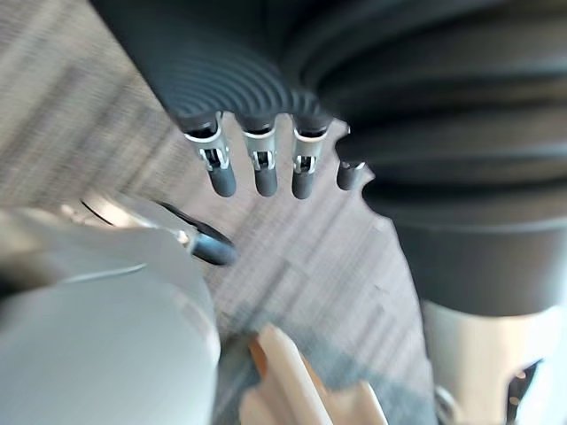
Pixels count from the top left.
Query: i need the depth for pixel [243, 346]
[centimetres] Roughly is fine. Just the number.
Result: 65
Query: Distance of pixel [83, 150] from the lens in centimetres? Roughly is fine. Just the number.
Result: 49
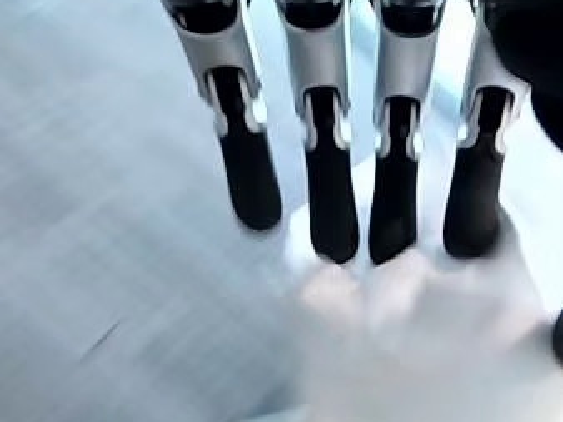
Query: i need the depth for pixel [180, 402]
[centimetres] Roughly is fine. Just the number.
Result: 61
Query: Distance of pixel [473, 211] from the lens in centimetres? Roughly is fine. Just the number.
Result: 15
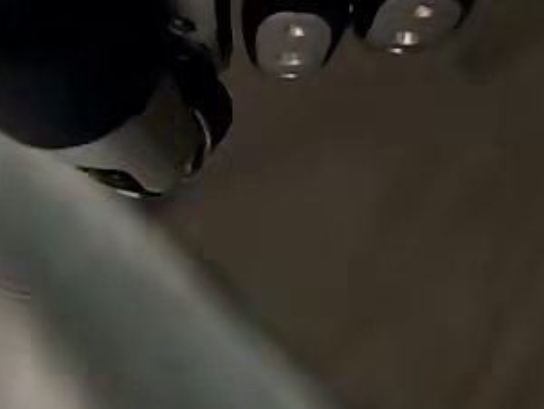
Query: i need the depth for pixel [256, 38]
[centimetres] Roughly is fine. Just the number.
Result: 10
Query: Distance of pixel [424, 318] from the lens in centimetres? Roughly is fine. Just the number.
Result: 19
